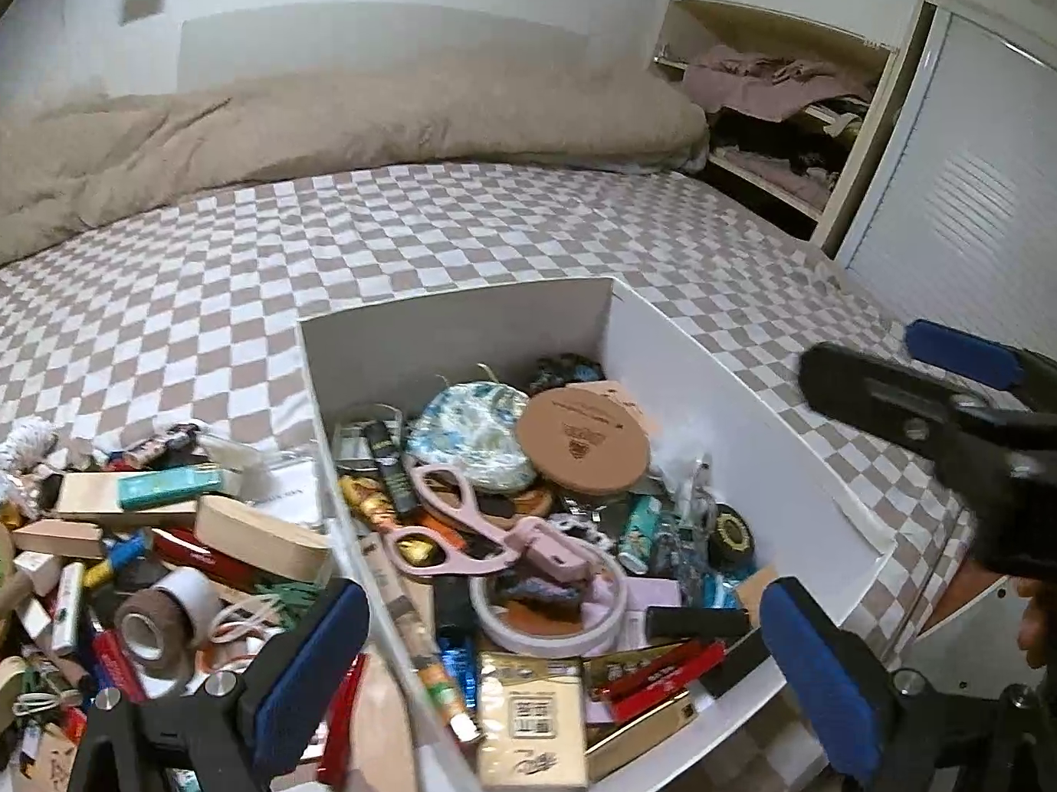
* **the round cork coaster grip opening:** 9.5 centimetres.
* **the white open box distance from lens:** 37.8 centimetres.
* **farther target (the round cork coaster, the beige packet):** The round cork coaster.
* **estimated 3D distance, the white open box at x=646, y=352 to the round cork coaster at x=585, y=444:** 10.6 centimetres.
